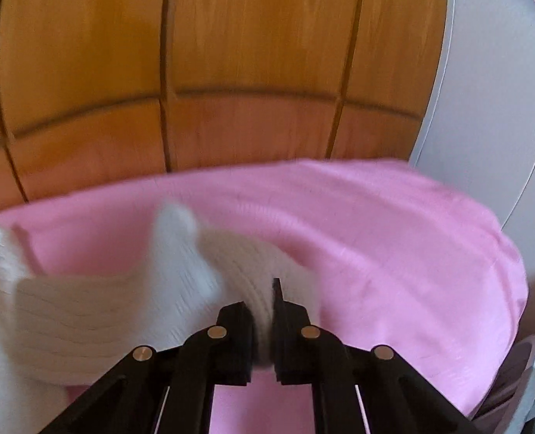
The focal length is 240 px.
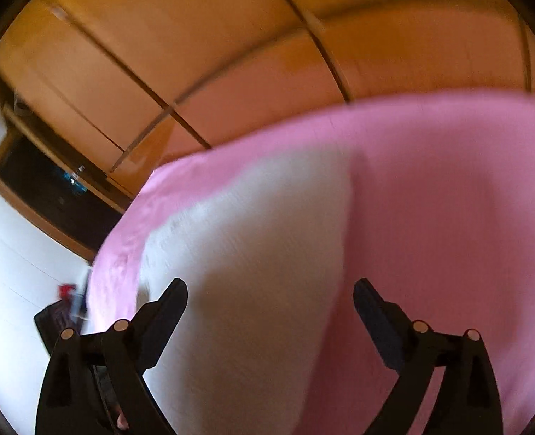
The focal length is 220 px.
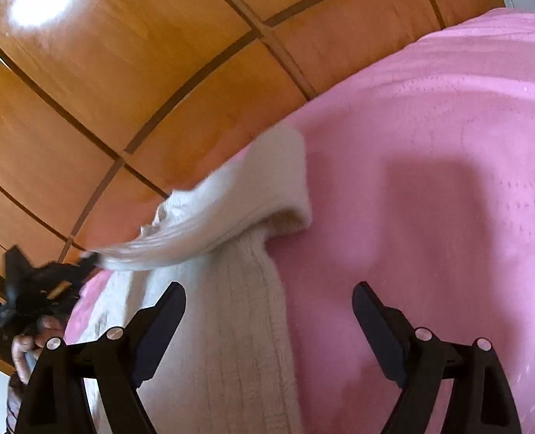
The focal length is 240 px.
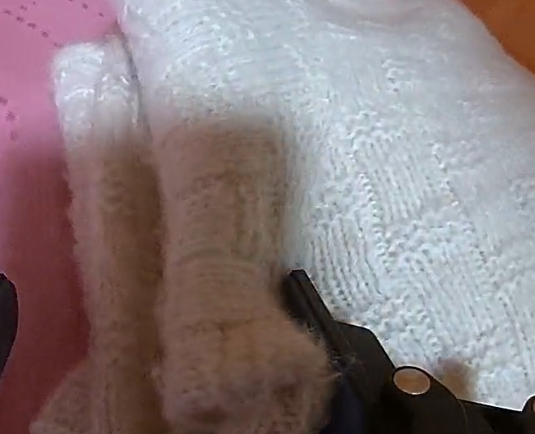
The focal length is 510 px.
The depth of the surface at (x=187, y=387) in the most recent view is 95 mm.
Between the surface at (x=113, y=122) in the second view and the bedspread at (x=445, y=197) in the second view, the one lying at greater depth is the surface at (x=113, y=122) in the second view.
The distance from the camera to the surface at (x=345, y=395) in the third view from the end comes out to 106 mm.
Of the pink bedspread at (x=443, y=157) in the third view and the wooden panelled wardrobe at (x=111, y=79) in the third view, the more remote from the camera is the wooden panelled wardrobe.
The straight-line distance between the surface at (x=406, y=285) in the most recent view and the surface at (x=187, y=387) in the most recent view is 68 mm.
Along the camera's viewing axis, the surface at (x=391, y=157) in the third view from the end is 196 mm out.
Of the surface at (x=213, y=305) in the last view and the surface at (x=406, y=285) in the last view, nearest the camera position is the surface at (x=213, y=305) in the last view.
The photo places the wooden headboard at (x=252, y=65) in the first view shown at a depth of 357 mm.
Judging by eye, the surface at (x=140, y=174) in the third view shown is 455 mm from the camera.
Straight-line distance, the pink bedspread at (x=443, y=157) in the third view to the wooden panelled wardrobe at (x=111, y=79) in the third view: 498 mm.
